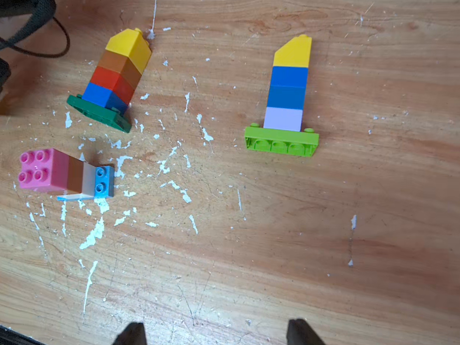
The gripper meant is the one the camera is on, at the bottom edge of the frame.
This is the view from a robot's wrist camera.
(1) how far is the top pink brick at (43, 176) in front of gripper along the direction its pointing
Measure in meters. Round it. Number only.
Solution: 0.13
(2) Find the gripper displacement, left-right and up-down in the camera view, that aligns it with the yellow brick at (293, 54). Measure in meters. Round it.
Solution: right 0.07, up 0.09
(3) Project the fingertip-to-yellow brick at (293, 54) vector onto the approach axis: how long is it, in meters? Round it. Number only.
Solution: 0.20
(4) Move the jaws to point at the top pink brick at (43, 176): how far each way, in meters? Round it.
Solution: left 0.15, up 0.01
